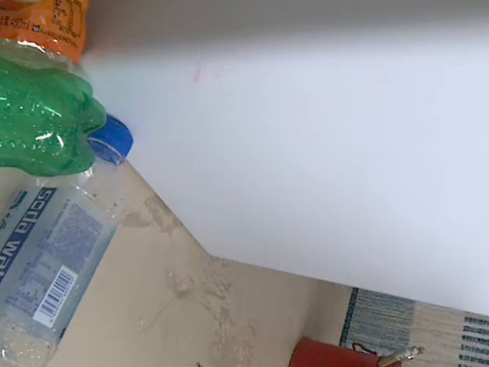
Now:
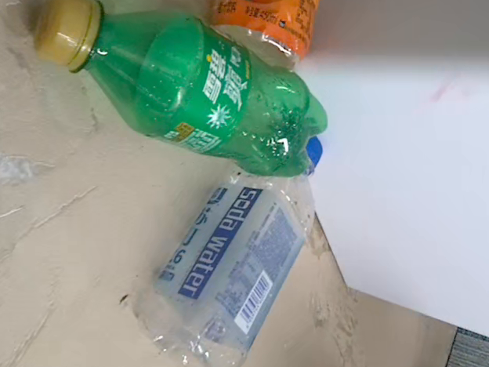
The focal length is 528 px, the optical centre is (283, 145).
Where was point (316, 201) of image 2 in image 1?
[150, 183]
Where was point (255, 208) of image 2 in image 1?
[49, 207]
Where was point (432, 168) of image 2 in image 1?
[223, 143]
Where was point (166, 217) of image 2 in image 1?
out of view
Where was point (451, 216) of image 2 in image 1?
[256, 183]
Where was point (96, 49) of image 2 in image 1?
out of view
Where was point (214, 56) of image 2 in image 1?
out of view
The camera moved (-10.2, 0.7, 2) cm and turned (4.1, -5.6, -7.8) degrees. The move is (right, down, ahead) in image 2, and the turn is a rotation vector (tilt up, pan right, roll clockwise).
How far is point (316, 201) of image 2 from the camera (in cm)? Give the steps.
Match in image 1: (150, 183)
Lens distortion: small
With the camera's turn undone = (150, 183) rotated by (-4.1, 5.6, 7.8) degrees = (197, 205)
Disparity in x = 197 - 316 = -119 px
Pixels from centre = 197 - 283 = -86 px
Depth = (focal length * move right - pixels from centre * move ahead) / disparity = (528 * (-10.2) - (-86) * 2) / (-119) = (-5385.6 - (-172)) / (-119) = -5213.6 / (-119) = 43.8 cm
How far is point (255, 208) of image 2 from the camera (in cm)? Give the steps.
Match in image 1: (49, 207)
Lens distortion: small
With the camera's turn undone = (49, 207) rotated by (-4.1, 5.6, 7.8) degrees = (98, 214)
Disparity in x = 98 - 255 = -157 px
Pixels from centre = 98 - 283 = -185 px
Depth = (focal length * move right - pixels from centre * move ahead) / disparity = (528 * (-10.2) - (-185) * 2) / (-157) = (-5385.6 - (-370)) / (-157) = -5015.6 / (-157) = 31.9 cm
